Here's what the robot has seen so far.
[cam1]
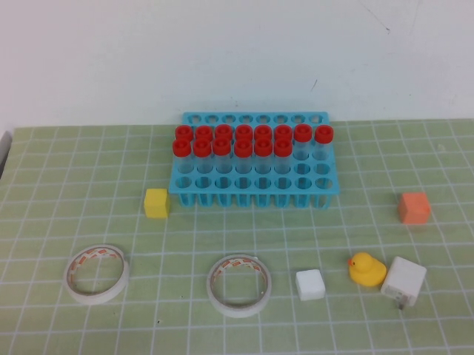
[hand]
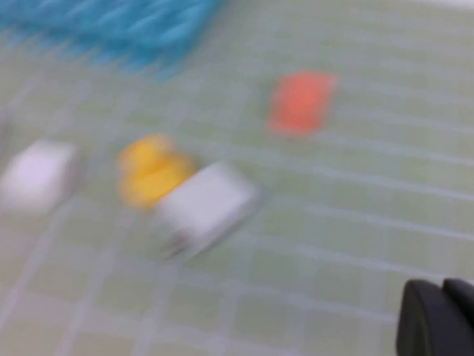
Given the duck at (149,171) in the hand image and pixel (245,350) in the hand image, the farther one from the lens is the duck at (149,171) in the hand image.
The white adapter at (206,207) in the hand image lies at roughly 14.5 in from the camera.
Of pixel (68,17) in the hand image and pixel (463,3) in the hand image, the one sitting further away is pixel (463,3) in the hand image.
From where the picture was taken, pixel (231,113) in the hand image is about 18.8 in away.
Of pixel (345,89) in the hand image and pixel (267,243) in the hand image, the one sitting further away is pixel (345,89) in the hand image.
